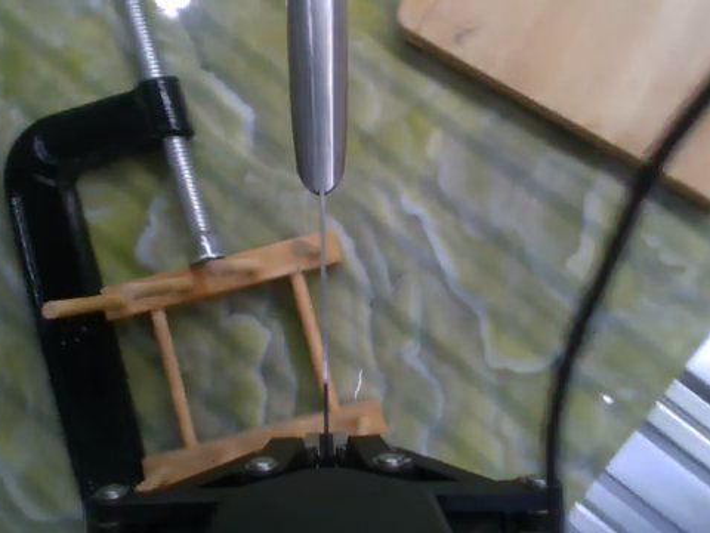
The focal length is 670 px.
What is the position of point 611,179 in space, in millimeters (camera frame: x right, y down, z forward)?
(161, -55, 426)

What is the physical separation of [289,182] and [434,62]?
122 mm

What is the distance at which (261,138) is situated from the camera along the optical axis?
44.2cm

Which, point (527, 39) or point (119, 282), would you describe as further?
point (119, 282)

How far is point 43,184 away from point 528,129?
0.318 m

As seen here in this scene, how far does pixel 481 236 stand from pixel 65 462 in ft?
1.026

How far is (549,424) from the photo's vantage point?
424 millimetres

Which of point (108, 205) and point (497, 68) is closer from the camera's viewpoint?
point (497, 68)

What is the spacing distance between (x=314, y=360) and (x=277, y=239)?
0.083 meters

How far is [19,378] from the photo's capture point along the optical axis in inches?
17.63

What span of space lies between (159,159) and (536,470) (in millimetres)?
317

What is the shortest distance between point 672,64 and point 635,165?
0.063 metres

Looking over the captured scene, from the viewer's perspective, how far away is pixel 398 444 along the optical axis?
1.412ft

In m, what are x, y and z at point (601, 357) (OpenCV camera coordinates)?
(0.154, 0.057, 0.424)

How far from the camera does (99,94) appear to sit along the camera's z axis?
450mm

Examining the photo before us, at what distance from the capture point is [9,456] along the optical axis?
44.7 cm

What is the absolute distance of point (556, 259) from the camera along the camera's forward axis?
0.427 meters

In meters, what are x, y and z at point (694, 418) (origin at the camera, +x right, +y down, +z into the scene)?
(0.209, 0.093, 0.420)

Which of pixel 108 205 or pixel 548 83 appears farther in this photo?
pixel 108 205

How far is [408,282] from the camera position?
1.422 ft

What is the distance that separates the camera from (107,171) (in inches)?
17.66
